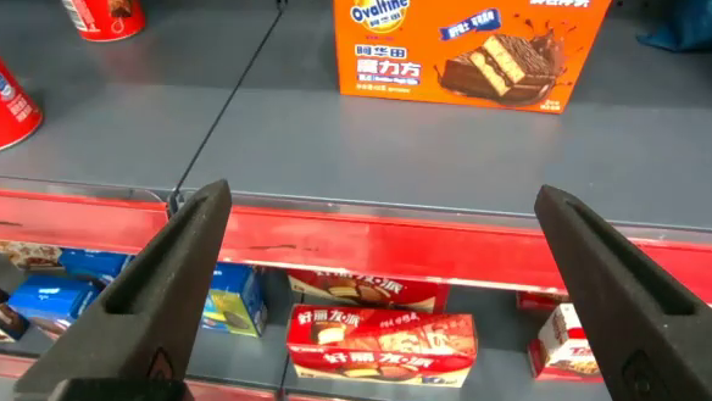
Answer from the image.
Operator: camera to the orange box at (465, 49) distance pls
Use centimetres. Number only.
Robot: 27.8
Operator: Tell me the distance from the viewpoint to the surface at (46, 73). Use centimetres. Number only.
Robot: 37.3
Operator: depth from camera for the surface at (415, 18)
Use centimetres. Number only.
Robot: 27.1
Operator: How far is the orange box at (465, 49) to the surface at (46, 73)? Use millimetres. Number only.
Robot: 375
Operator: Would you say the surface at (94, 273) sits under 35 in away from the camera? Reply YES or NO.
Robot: YES
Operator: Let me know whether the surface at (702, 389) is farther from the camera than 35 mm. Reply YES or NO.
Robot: YES
